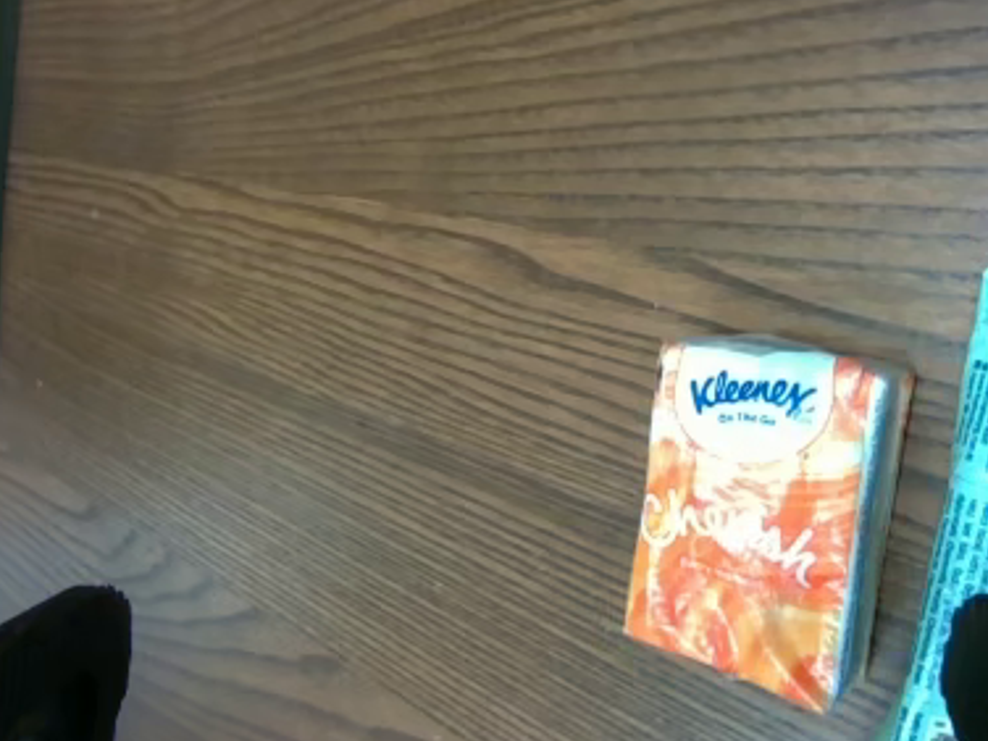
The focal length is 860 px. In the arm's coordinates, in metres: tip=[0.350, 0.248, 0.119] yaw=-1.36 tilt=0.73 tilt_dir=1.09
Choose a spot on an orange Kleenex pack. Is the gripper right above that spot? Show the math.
Orange Kleenex pack: at (779, 416)
Spot straight below the gripper: (815, 494)
Error right in the picture ≈ -0.007 m
Error up in the picture ≈ 0.016 m
Picture right, in the arm's axes = (cos(yaw), sin(yaw)) = (cos(-1.36), sin(-1.36)) = (0.209, -0.978)
Picture up, in the arm's axes = (-sin(yaw), cos(yaw)) = (0.978, 0.209)
Move = error right × picture right + error up × picture up = -0.007 × (0.209, -0.978) + 0.016 × (0.978, 0.209) = (0.014, 0.010) m
Target = tip + move = (0.350, 0.248) + (0.014, 0.010) = (0.364, 0.258) m
Length of the move = √(0.014² + 0.010²) = 0.017 m
Lined up (within 0.02 m)? 0.017 < 0.02, so yes
